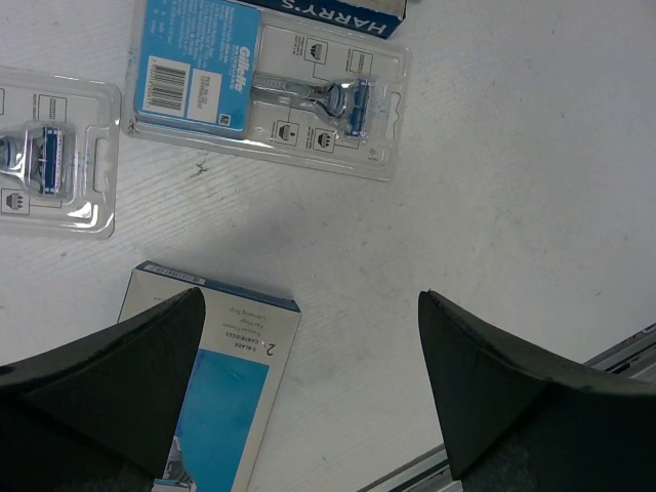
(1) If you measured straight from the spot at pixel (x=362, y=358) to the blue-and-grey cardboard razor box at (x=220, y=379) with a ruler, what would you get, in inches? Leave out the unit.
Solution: 4.5
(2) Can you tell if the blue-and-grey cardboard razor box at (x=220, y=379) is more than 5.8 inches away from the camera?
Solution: yes
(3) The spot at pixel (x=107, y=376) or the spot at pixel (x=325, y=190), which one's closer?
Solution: spot at pixel (x=107, y=376)
